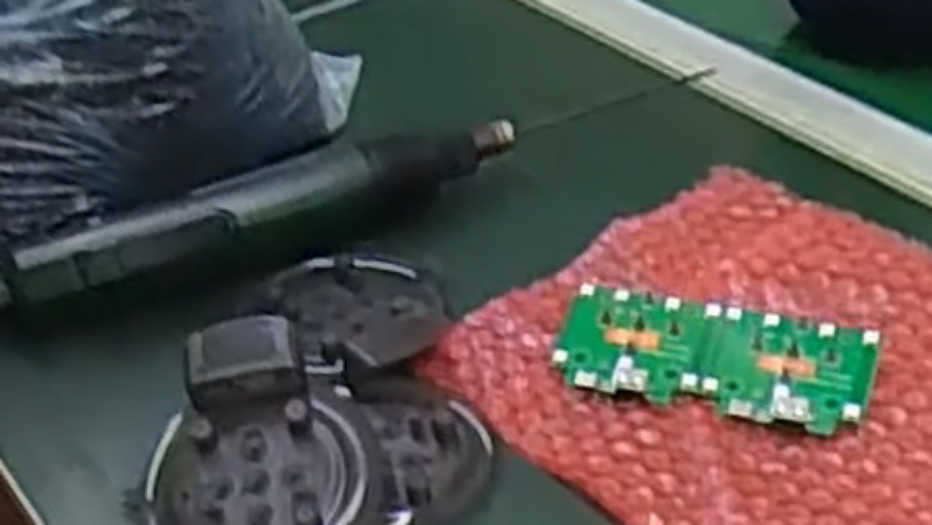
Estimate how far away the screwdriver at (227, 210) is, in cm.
62.3
